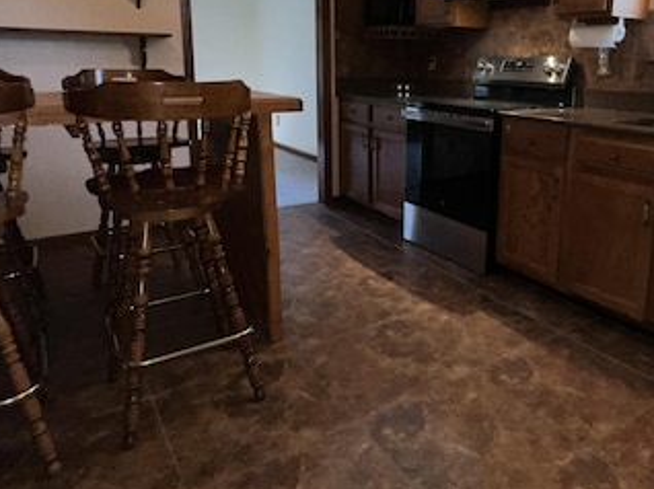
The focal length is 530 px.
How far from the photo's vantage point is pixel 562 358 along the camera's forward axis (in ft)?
6.64

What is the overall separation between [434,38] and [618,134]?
2.26 m

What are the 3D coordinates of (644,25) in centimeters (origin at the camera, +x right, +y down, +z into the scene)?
(165, -114, 234)

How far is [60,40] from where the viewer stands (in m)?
3.36

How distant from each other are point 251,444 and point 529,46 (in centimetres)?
270

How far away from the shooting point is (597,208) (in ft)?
7.04

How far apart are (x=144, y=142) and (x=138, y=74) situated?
1.13 ft

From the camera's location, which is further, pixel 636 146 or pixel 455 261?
pixel 455 261

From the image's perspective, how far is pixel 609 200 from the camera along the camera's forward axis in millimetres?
2081

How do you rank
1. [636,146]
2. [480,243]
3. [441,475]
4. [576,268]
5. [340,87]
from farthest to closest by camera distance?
1. [340,87]
2. [480,243]
3. [576,268]
4. [636,146]
5. [441,475]

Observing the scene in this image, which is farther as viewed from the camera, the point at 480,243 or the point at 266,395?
the point at 480,243

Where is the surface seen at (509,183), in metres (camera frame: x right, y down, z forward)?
(0.96, -0.32, 2.60)

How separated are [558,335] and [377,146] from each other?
1.97 m

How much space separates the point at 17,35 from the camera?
326cm

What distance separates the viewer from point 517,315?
2382 millimetres

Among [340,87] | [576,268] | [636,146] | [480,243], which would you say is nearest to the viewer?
[636,146]

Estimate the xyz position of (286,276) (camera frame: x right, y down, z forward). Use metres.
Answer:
(-0.17, 0.14, 2.93)

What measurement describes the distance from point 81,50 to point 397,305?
8.16 feet

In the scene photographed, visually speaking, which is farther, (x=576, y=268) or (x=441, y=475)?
(x=576, y=268)

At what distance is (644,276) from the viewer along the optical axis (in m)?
2.01

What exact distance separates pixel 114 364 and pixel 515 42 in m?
2.80

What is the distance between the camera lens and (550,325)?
89.5 inches

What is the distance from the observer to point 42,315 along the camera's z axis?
243 cm
